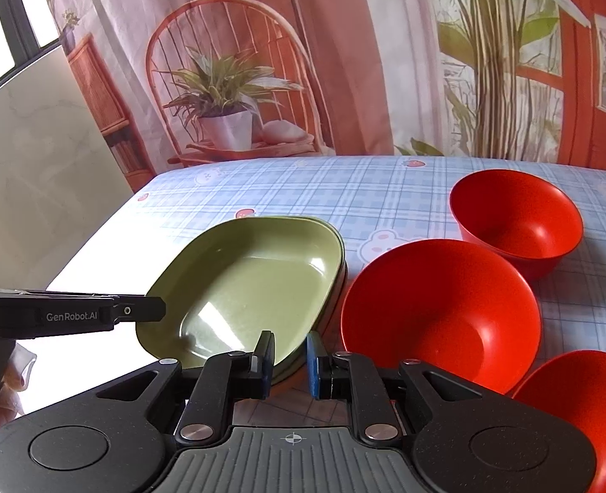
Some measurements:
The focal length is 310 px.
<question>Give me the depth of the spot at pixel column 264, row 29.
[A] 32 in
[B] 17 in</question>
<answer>[B]</answer>
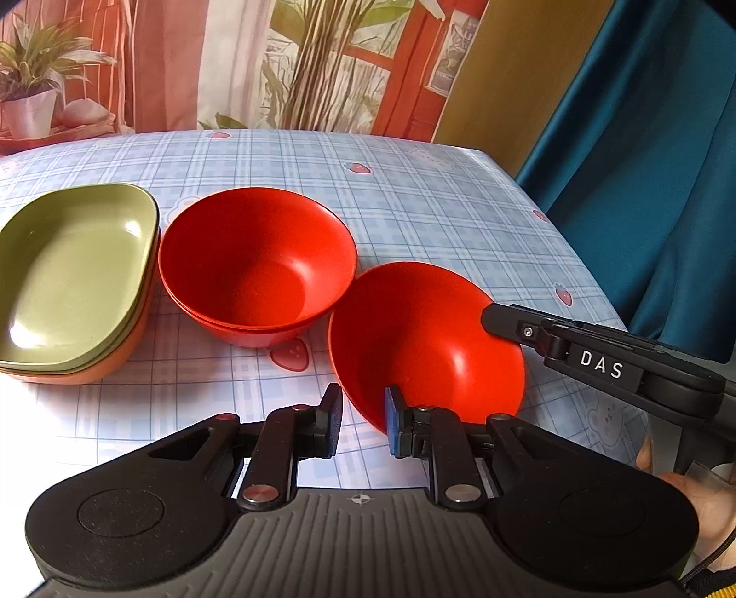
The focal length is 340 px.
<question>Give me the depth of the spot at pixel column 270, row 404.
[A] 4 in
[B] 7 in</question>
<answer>[B]</answer>
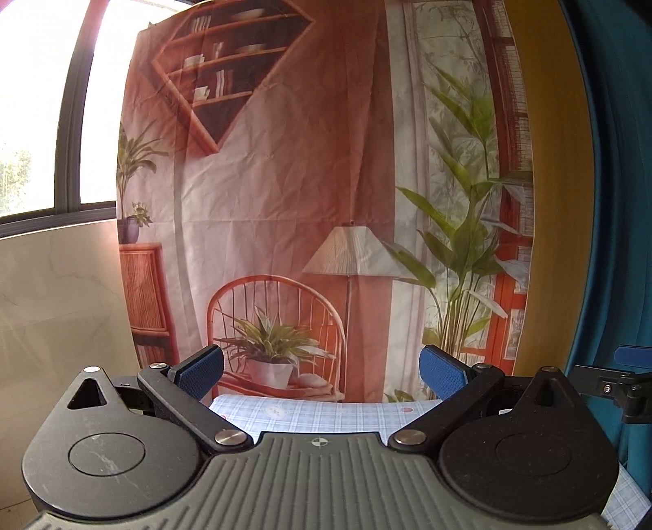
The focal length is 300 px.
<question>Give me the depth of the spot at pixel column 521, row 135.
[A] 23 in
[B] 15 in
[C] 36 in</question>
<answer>[A]</answer>
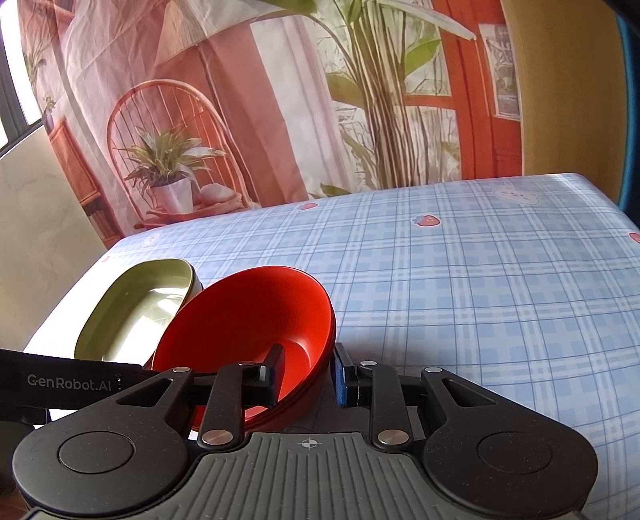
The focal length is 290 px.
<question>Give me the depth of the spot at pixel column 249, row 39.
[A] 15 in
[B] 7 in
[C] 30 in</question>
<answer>[A]</answer>
